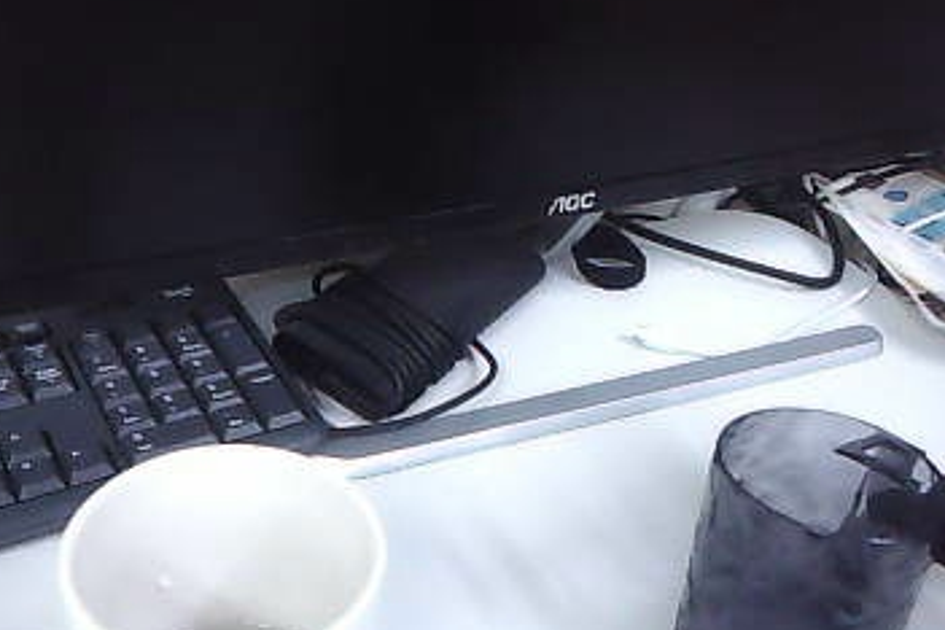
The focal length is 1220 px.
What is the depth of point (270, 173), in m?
0.47
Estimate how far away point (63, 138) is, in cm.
43.1
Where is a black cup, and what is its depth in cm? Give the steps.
Location: (803, 585)
Edges: (692, 560), (907, 609)
Size in the image = sqrt((907 - 692)**2 + (609 - 560)**2) = 221 px
Actual size ~ 6.9 cm
Distance = focal length * actual size / size in the image = 1220 * 6.9 / 221 = 38.1 cm
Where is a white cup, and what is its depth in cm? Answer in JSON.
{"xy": [219, 566], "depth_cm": 37.6}
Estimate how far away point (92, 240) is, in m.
0.46
